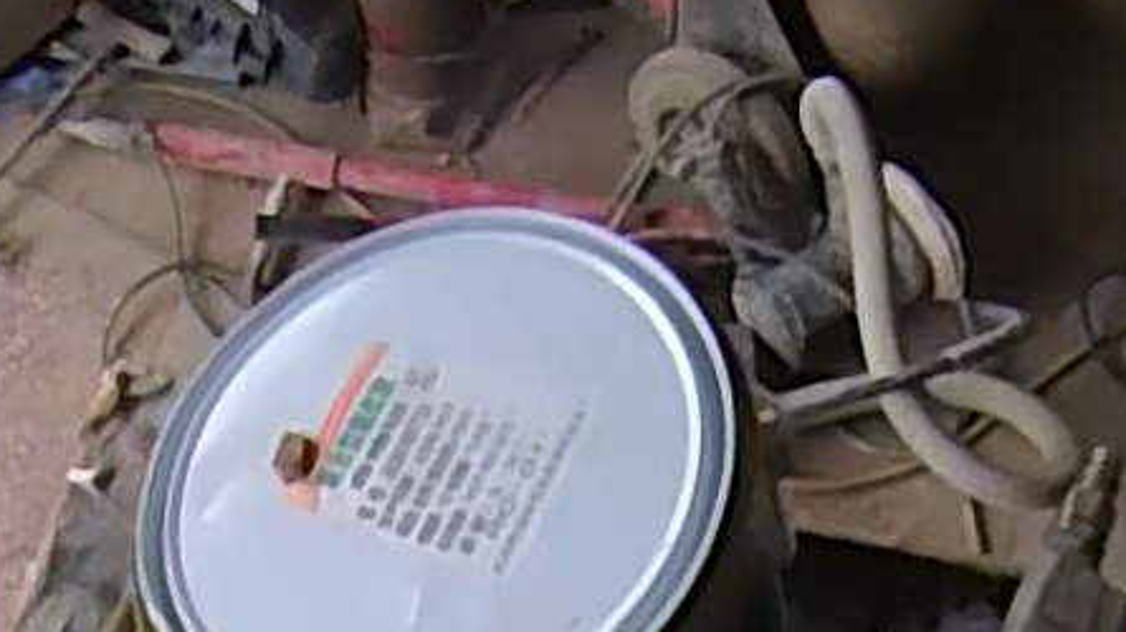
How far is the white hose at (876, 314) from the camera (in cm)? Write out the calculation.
Edge pixels: (799, 105), (1055, 504)
Physical size ≈ 40.8 cm
Size in the image = √((1055 - 799)² + (504 - 105)²) = 474 px
Focal length ≈ 1660 px
Distance from the camera = focal length · physical size / size in the image = 1660 · 40.8 / 474 = 142.9 cm
